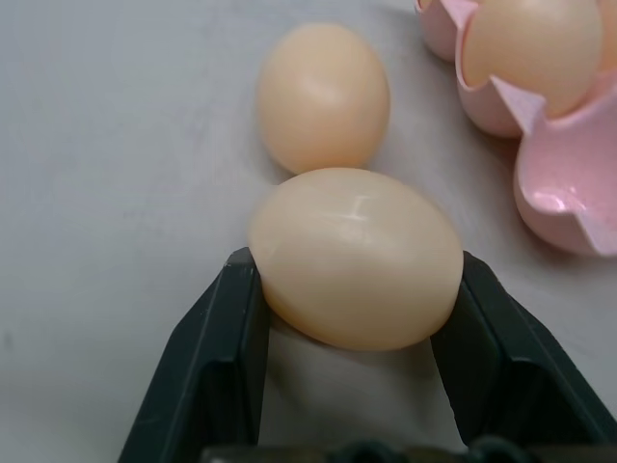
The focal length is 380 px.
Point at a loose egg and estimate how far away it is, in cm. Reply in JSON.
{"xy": [356, 253], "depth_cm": 7.3}
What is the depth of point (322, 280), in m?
0.07
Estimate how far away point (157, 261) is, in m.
0.10
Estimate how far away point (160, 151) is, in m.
0.12
